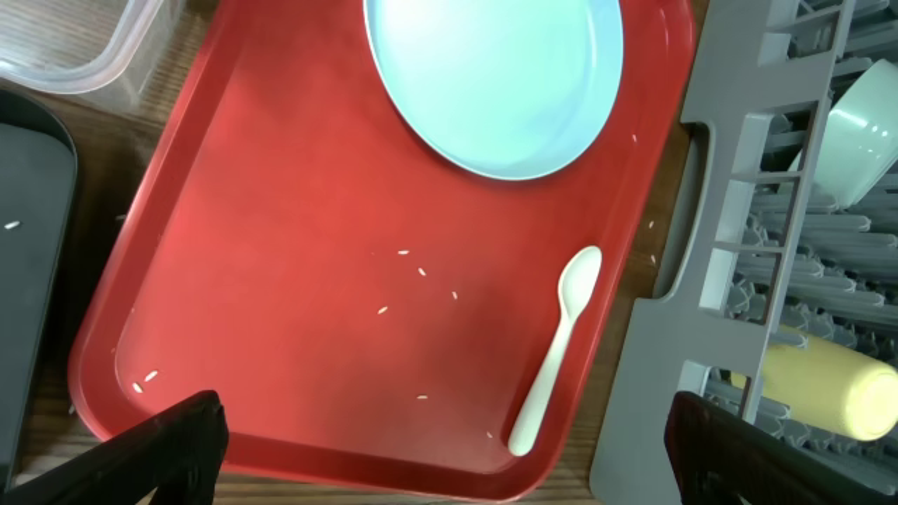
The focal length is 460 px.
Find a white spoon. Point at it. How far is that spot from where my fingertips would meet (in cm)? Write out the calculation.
Where the fingertips would meet: pixel (445, 414), depth ~ 9.5 cm
White spoon: pixel (581, 271), depth ~ 33.1 cm
Forward = object depth - fingertip depth = 33.1 - 9.5 = 23.6 cm
Right of the fingertips ~ 9.7 cm
Down from the fingertips ~ -2.1 cm
Distance = sqrt(forward**2 + right**2 + down**2) = sqrt(23.6**2 + 9.7**2 + (-2.1)**2) = 25.6 cm
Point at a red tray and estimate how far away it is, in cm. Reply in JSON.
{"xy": [298, 188], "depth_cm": 24.8}
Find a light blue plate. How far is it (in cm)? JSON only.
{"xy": [500, 68], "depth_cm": 29.6}
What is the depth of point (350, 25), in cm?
25.4
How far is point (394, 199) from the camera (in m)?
0.273
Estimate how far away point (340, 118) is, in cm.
25.5
